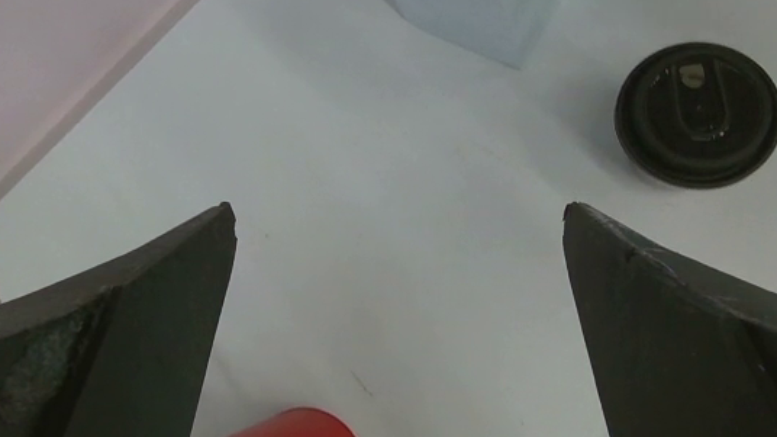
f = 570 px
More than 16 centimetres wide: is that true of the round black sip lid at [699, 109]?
no
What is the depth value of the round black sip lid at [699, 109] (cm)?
32.6 centimetres
